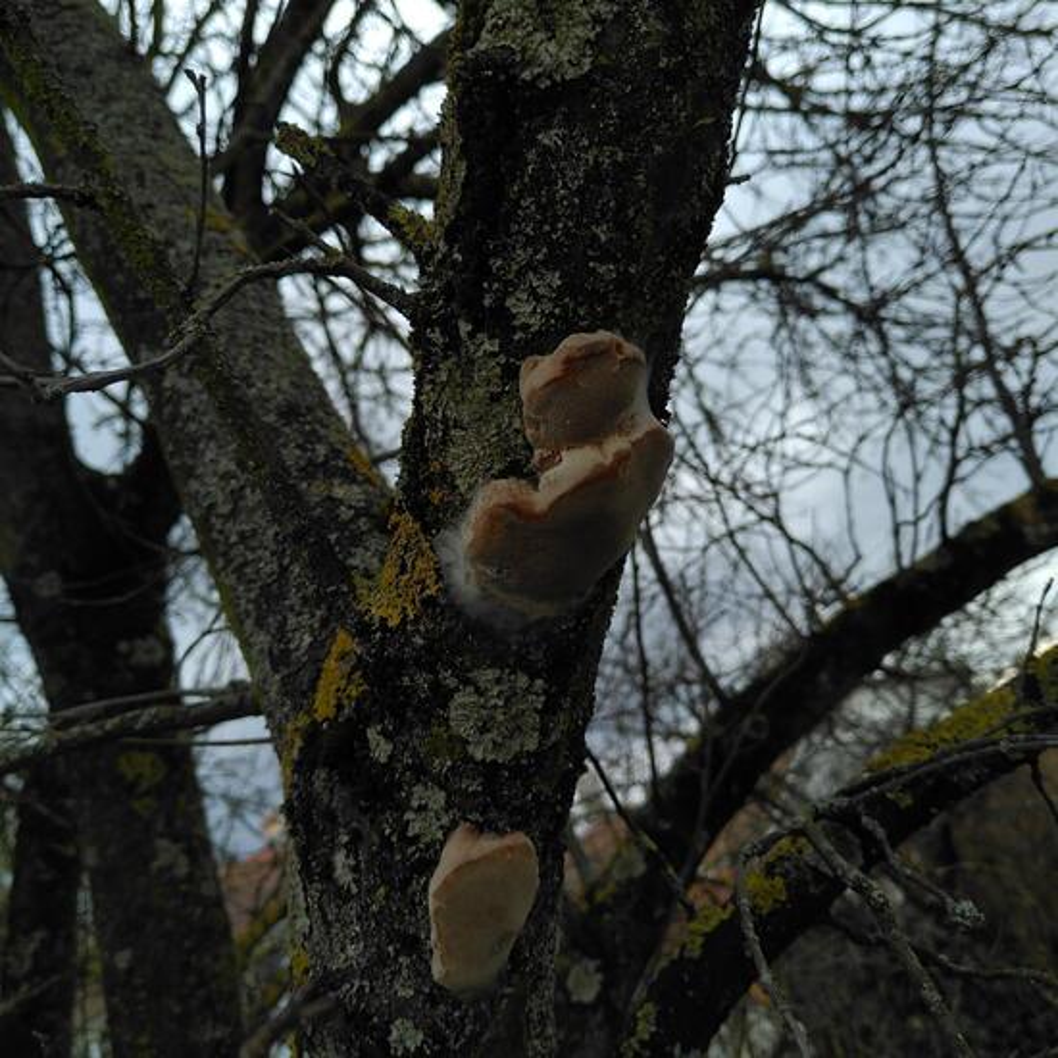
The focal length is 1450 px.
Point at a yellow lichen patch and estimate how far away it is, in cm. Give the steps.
Position in the image: (326, 699)
Endpoints: (283, 783), (354, 641)
Span in pixels = √((354 − 283)² + (783 − 641)²) = 159 px
True span ≈ 7.3 cm
Depth = focal length × true span / span in pixels = 1450 × 7.3 / 159 = 66.6 cm
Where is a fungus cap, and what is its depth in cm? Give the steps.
Position in the image: (479, 906)
Endpoints: (458, 995), (497, 835)
Span in pixels = √((497 − 458)² + (995 − 835)²) = 165 px
True span ≈ 6.7 cm
Depth = focal length × true span / span in pixels = 1450 × 6.7 / 165 = 58.9 cm
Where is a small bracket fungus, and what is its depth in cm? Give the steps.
Position in the image: (570, 485)
Endpoints: (501, 616), (631, 347)
Span in pixels = √((631 − 501)² + (616 − 347)²) = 299 px
True span ≈ 11.8 cm
Depth = focal length × true span / span in pixels = 1450 × 11.8 / 299 = 57.2 cm
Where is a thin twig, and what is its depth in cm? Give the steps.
Position in the image: (202, 177)
Endpoints: (189, 299), (201, 74)
Span in pixels = √((201 − 189)² + (299 − 74)²) = 225 px
True span ≈ 10.4 cm
Depth = focal length × true span / span in pixels = 1450 × 10.4 / 225 = 67.0 cm
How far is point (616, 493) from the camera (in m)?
0.561
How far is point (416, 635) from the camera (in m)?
0.618
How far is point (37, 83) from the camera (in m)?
0.696
